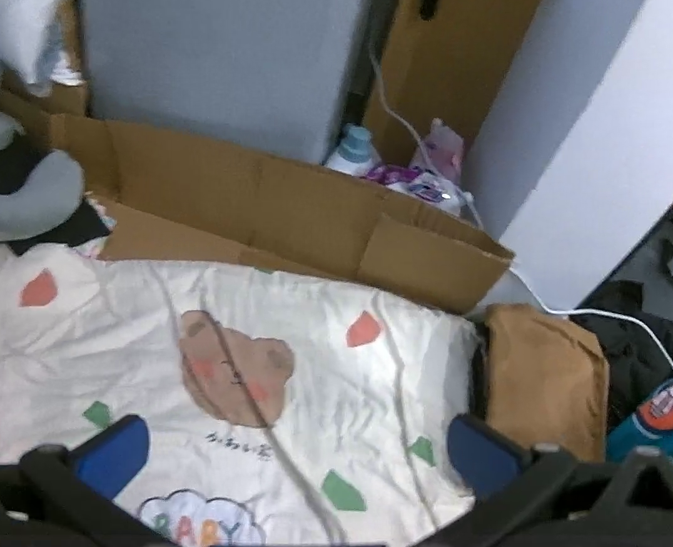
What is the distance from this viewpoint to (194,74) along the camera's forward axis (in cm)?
68.1

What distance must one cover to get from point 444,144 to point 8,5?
2.654ft

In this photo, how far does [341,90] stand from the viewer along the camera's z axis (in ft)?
2.387

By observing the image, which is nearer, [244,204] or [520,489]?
[520,489]

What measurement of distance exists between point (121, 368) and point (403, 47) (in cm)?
78.6

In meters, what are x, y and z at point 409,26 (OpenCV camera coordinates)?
(0.149, -0.482, 0.799)

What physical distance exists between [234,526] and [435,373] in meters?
0.424

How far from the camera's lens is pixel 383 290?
0.868 metres

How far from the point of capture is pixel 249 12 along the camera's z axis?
59.0 cm

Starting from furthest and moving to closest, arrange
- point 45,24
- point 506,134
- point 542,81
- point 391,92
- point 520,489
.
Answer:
point 391,92 → point 506,134 → point 542,81 → point 45,24 → point 520,489

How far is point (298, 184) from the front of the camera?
2.459ft

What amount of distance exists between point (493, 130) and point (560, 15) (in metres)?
0.296

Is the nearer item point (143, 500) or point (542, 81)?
point (143, 500)

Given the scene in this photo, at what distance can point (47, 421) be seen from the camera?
56.8 cm

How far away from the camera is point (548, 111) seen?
25.16 inches

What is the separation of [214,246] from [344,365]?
1.116ft

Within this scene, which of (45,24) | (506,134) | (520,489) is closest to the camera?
(520,489)

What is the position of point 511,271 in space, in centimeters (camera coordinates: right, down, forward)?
(31.6, -0.7, 78.8)

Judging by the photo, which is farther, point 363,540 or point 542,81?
point 542,81

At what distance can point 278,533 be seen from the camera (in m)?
0.563

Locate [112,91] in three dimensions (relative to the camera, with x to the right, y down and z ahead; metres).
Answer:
(-0.395, -0.338, 0.715)

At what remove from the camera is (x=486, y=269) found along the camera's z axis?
0.746m

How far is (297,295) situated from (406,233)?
0.742 feet
